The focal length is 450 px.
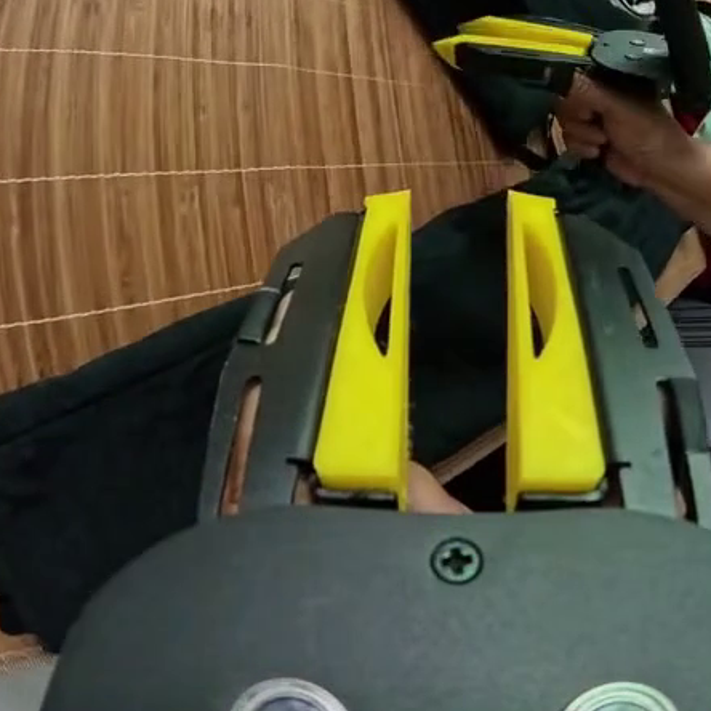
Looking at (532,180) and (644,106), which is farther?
(532,180)

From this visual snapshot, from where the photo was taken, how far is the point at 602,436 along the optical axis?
70mm

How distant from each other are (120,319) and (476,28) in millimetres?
327

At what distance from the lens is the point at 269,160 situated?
0.924ft

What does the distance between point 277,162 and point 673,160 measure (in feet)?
0.947

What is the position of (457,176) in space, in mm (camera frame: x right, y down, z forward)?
(91, -161, 383)

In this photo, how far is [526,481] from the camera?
0.069m

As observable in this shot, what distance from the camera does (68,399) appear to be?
23.1cm

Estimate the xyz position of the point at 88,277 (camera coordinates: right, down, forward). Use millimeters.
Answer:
(-149, -32, 232)

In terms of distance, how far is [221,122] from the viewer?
260 millimetres

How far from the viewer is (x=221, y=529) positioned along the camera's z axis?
0.212 ft

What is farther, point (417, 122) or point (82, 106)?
point (417, 122)

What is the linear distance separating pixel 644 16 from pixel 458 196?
2.536ft

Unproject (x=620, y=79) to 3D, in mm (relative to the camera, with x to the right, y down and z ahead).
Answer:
(183, -184, 234)

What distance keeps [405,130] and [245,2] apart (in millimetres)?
168

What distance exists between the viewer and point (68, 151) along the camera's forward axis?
213 mm

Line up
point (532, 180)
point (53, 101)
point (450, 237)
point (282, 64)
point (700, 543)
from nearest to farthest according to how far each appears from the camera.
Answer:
1. point (700, 543)
2. point (53, 101)
3. point (282, 64)
4. point (450, 237)
5. point (532, 180)

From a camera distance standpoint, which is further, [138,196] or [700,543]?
[138,196]

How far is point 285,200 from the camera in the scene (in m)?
0.292

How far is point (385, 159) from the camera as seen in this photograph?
334 mm

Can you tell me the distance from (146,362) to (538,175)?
42.0cm

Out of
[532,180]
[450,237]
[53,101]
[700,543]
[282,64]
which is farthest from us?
[532,180]

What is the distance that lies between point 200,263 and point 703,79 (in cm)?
35.1
